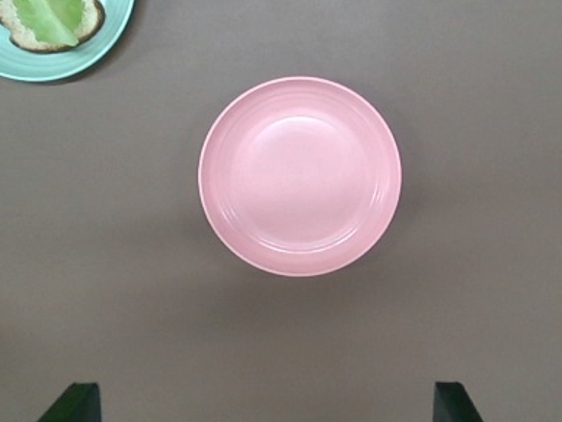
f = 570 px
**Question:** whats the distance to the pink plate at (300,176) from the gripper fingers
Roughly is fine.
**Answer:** ~16 inches

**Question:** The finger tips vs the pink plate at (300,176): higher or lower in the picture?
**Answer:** lower

